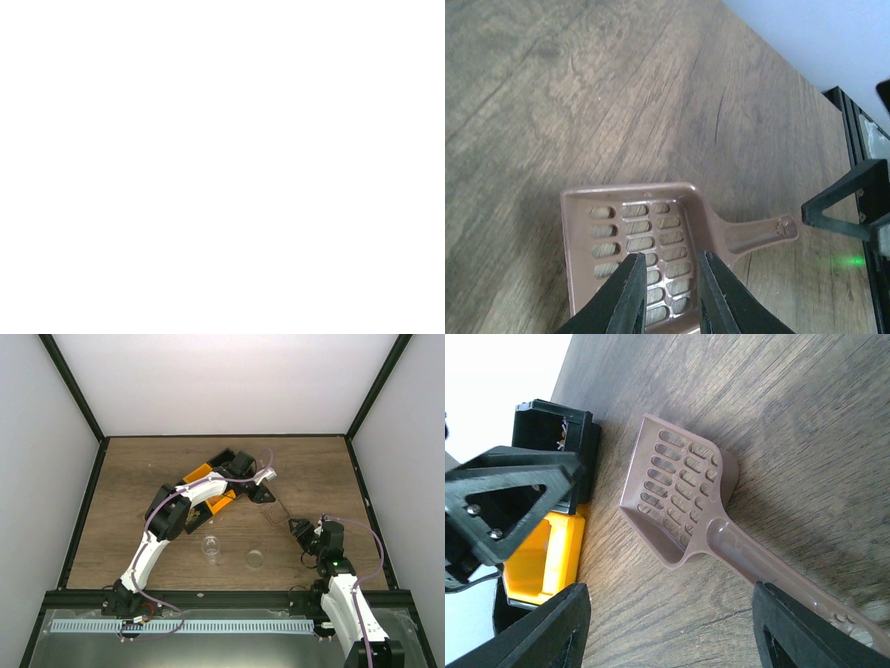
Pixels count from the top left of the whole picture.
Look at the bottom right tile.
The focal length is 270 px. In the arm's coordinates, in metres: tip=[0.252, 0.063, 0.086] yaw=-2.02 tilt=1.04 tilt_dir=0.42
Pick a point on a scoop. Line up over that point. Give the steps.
Scoop: pixel (674, 494)
Spot straight below the gripper: (760, 585)
Gap right in the picture ~ -0.086 m
Gap up in the picture ~ 0.057 m
Picture right, in the arm's axes = (cos(yaw), sin(yaw)) = (cos(-2.02), sin(-2.02)) = (-0.434, -0.901)
Picture up, in the arm's axes = (-sin(yaw), cos(yaw)) = (0.901, -0.434)
Move = gap right * picture right + gap up * picture up = -0.086 * (-0.434, -0.901) + 0.057 * (0.901, -0.434) = (0.089, 0.053) m
Target = tip + move = (0.252, 0.063) + (0.089, 0.053) = (0.341, 0.116) m
Length of the move = sqrt(0.089**2 + 0.053**2) = 0.104 m
Lined up before moving (within 0.02 m)? 0.104 >= 0.02, so no
